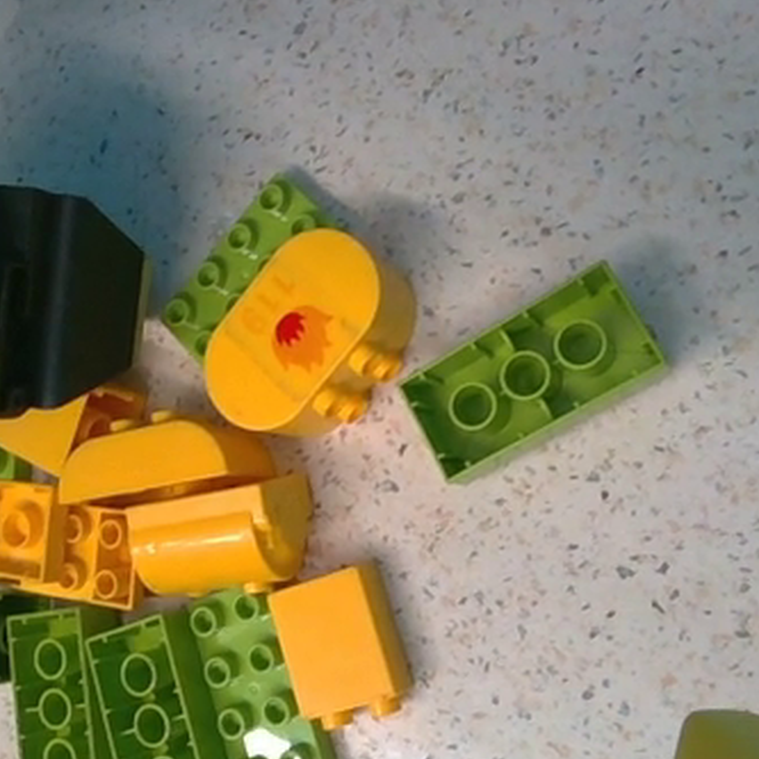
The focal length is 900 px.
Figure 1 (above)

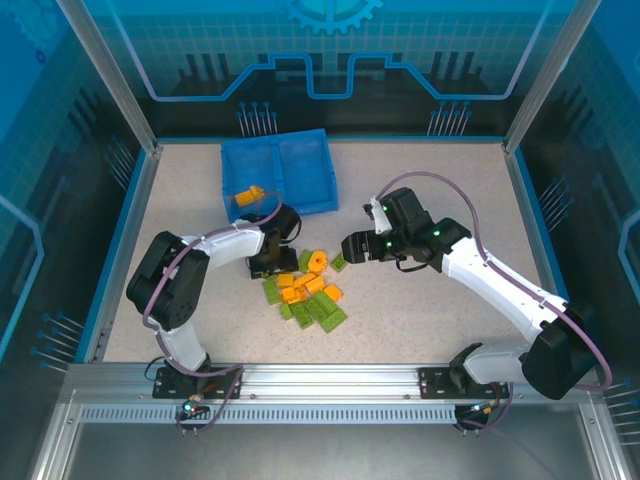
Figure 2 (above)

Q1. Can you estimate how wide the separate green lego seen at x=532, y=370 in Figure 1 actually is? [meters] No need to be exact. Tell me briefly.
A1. Measured across, the separate green lego seen at x=532, y=370 in Figure 1 comes to 0.03 m.

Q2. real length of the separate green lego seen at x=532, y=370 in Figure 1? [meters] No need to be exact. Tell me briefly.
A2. Along its longest axis, the separate green lego seen at x=532, y=370 in Figure 1 measures 0.06 m.

